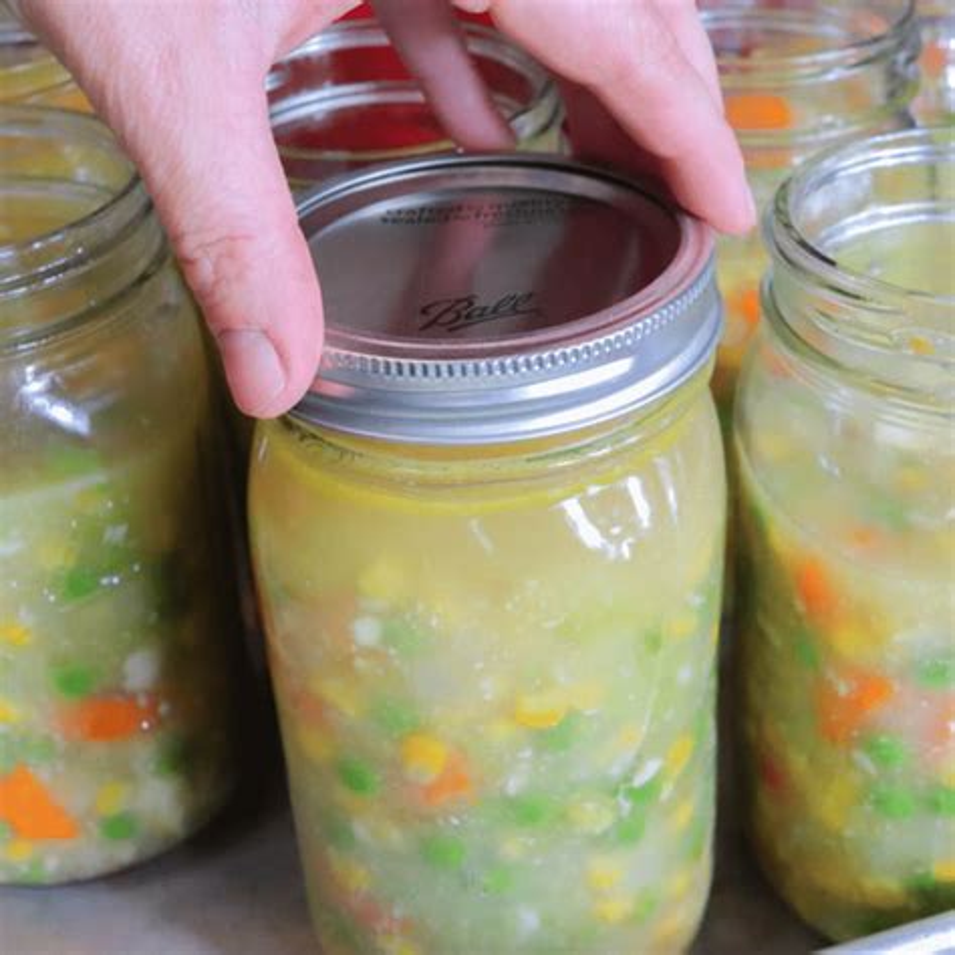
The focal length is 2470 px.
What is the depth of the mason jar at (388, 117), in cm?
62.7
